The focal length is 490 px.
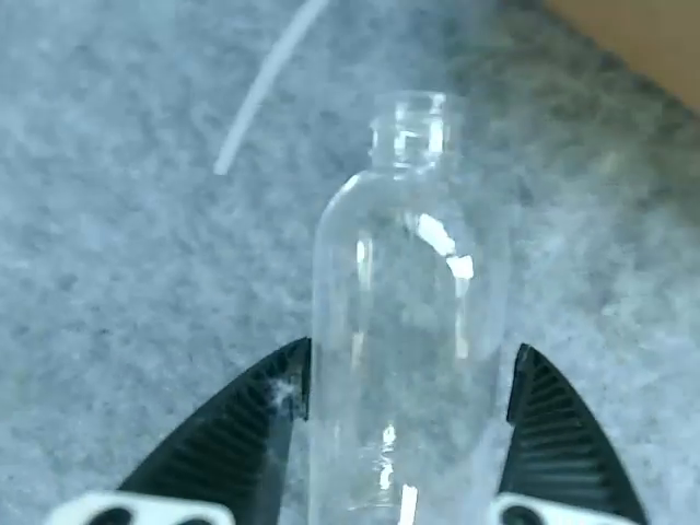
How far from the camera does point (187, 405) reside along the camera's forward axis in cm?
13.7

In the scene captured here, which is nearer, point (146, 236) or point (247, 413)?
point (247, 413)

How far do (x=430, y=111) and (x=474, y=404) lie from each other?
73mm

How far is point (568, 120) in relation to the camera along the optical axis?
0.119 meters

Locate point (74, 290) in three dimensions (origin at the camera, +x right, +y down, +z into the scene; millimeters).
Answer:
(-76, 7, 131)

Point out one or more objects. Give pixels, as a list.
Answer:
- uncapped bottle (410, 272)

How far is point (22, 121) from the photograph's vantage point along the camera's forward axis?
0.122 metres

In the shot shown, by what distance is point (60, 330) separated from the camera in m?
0.133

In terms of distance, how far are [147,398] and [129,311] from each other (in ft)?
0.083

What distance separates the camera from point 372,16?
0.379 ft

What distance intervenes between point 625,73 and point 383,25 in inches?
2.29

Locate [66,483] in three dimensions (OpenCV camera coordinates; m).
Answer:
(-0.086, 0.064, 0.143)

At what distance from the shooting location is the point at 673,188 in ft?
0.401

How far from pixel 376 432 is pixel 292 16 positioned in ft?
0.336

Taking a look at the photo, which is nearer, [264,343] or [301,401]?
[301,401]

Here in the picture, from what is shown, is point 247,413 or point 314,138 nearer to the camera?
point 247,413

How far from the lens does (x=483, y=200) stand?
122 millimetres

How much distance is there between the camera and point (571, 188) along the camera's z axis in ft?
0.402
